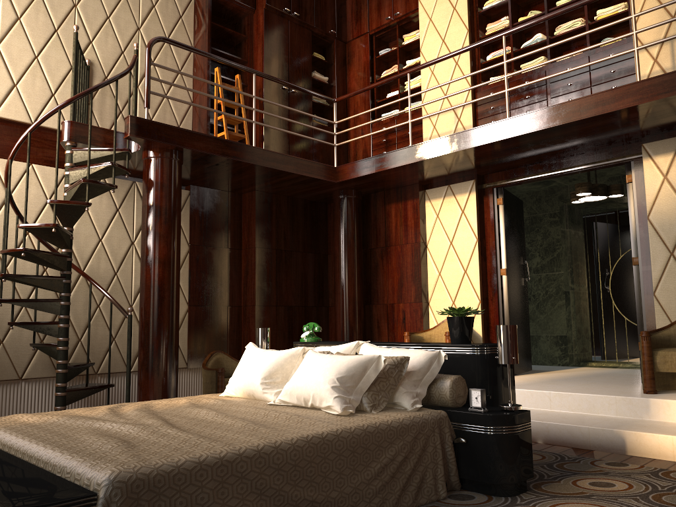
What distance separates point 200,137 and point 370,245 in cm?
233

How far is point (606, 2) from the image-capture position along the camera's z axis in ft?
17.2

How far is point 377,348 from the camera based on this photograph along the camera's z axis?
3140 millimetres

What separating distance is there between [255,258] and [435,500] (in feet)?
13.0

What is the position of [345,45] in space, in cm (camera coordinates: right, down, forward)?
(9, -254, 715)

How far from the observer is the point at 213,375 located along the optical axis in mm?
5017

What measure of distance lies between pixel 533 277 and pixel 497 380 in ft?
13.7

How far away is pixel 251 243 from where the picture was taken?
619cm

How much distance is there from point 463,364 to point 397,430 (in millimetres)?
722

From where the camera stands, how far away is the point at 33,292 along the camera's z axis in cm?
479

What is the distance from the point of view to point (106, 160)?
15.4 ft

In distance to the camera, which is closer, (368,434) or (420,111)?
(368,434)

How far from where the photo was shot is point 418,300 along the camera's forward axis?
19.3 ft

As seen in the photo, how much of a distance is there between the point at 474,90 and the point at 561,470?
3.88m

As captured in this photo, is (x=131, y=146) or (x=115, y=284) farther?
(x=115, y=284)

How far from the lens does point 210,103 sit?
5895 millimetres

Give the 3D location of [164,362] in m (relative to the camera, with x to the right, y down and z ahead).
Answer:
(-1.34, 0.84, 4.53)

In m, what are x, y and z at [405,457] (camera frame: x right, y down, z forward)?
(0.28, 0.85, 2.44)

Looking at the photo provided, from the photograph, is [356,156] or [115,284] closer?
[115,284]

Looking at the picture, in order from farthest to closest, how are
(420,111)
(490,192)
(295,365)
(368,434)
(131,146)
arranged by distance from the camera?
(420,111) > (490,192) > (131,146) > (295,365) > (368,434)

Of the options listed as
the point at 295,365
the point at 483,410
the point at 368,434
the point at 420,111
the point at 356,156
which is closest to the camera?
the point at 368,434

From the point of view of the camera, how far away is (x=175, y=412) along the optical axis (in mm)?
2719

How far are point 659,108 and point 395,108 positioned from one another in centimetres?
338
